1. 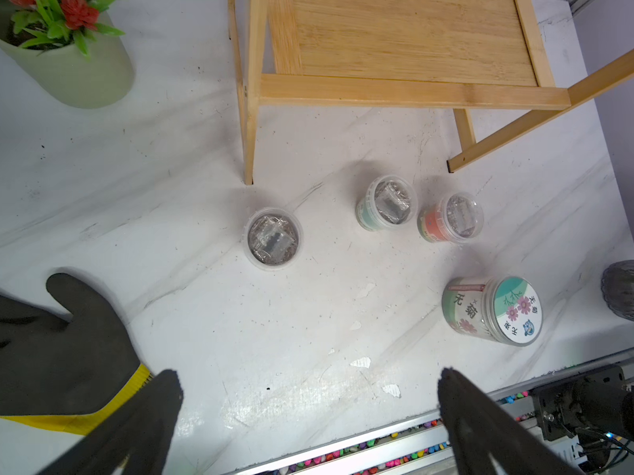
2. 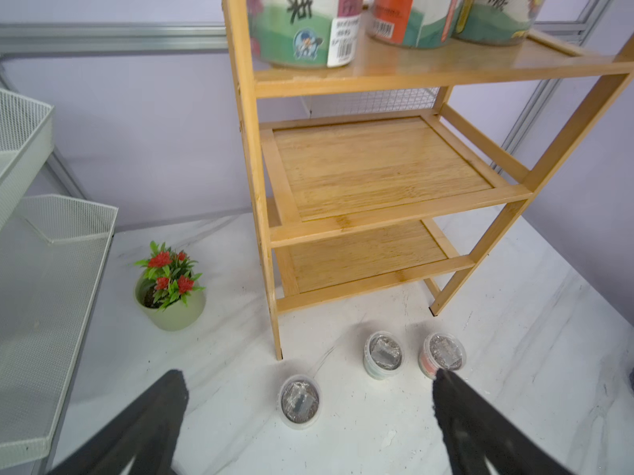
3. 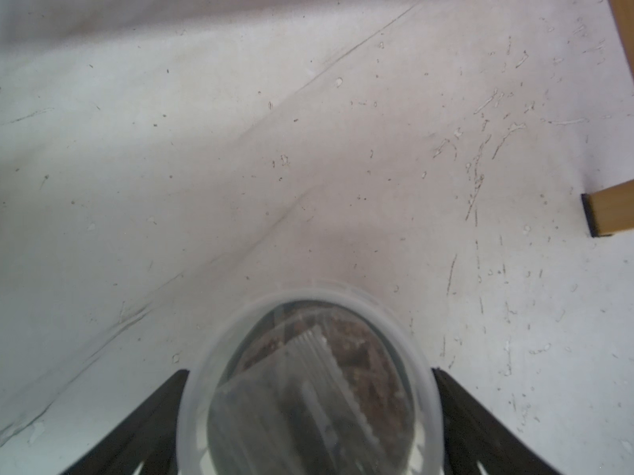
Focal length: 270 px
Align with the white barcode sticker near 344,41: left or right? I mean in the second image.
My answer: right.
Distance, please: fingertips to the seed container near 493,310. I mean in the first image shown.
I'd put it at 32.5 centimetres.
